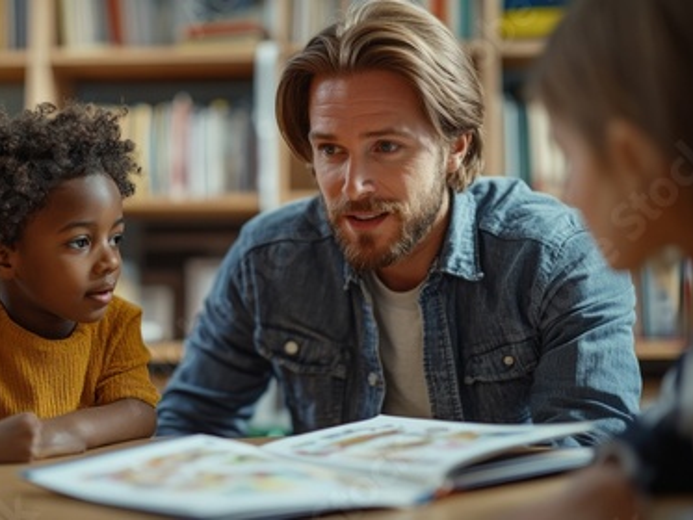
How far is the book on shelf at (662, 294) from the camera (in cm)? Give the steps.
Endpoints: (668, 249), (662, 338)
True span: about 21.7 cm
Apparent span = sqrt((668 - 662)^2 + (338 - 249)^2) = 89 px
Focal length: about 1050 px
Depth = focal length * true span / apparent span = 1050 * 21.7 / 89 = 256.0 cm
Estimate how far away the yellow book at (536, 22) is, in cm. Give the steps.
Endpoints: (500, 23), (560, 19)
True span: about 15.1 cm
Apparent span = sqrt((560 - 500)^2 + (23 - 19)^2) = 60 px
Depth = focal length * true span / apparent span = 1050 * 15.1 / 60 = 264.2 cm
